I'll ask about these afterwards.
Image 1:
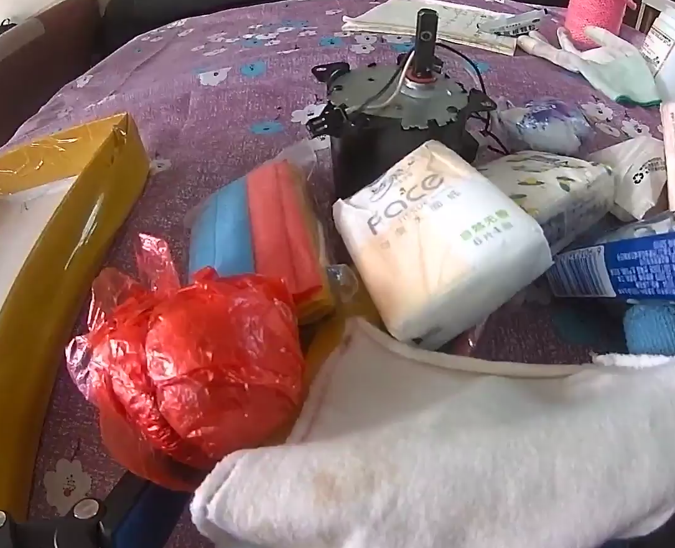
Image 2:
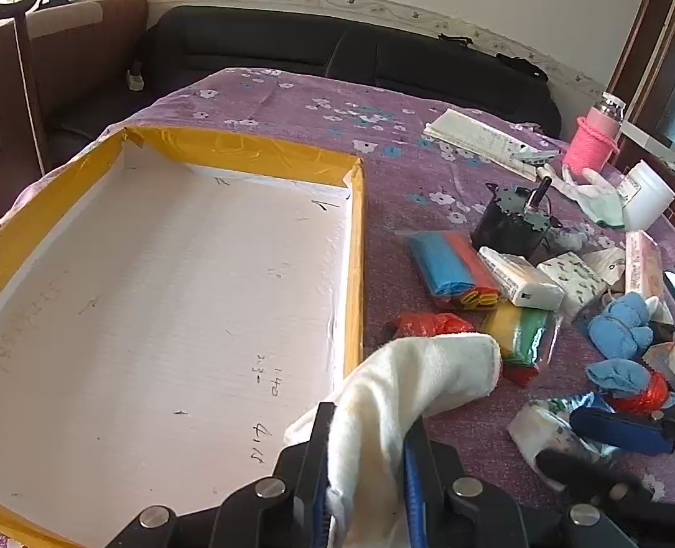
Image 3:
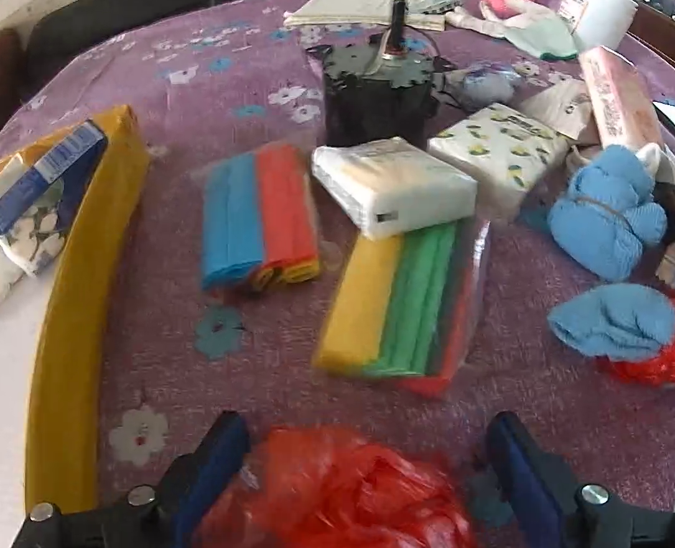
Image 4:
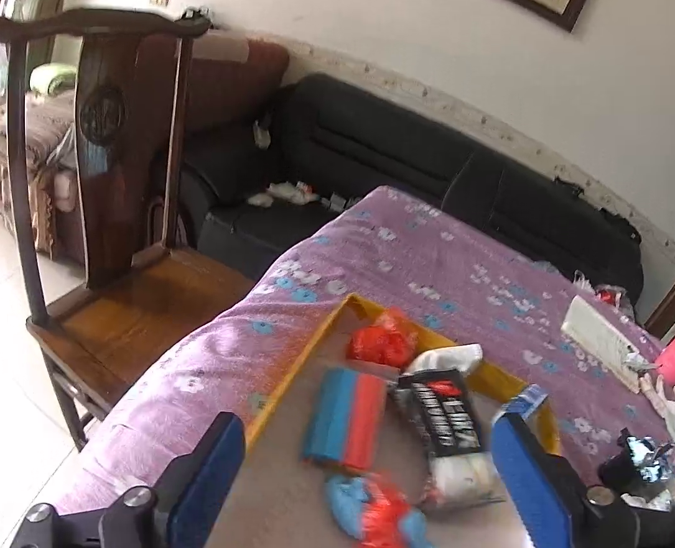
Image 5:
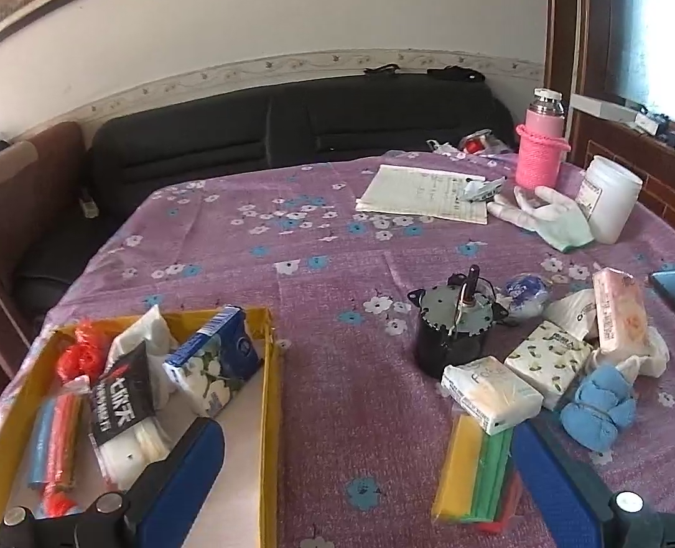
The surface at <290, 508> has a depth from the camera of twenty centimetres.
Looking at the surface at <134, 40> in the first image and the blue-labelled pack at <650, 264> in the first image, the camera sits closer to the blue-labelled pack at <650, 264> in the first image.
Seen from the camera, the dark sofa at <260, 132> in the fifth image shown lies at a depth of one hundred forty-six centimetres.
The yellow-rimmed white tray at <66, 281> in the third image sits twelve centimetres from the camera.
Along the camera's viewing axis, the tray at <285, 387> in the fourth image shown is twenty-four centimetres out.
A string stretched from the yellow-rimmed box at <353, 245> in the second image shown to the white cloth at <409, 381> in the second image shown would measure fourteen centimetres.
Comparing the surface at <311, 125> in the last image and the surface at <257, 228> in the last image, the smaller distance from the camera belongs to the surface at <257, 228> in the last image.
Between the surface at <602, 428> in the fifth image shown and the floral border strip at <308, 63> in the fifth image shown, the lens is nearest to the surface at <602, 428> in the fifth image shown.
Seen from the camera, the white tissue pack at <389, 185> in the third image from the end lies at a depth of fourteen centimetres.
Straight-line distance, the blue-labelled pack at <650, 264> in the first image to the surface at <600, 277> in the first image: two centimetres.
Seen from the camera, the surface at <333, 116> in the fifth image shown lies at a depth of one hundred forty-seven centimetres.
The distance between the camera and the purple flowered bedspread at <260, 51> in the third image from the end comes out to thirty-two centimetres.
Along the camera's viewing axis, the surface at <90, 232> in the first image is fifteen centimetres out.
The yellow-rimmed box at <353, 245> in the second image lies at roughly twenty-three centimetres from the camera.
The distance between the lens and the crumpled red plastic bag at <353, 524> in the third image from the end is eight centimetres.
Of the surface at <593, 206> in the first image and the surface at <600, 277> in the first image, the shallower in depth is the surface at <600, 277> in the first image.
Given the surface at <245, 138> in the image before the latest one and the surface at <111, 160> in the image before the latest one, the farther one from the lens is the surface at <245, 138> in the image before the latest one.
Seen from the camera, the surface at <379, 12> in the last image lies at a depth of one hundred forty-four centimetres.
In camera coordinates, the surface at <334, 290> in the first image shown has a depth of eleven centimetres.
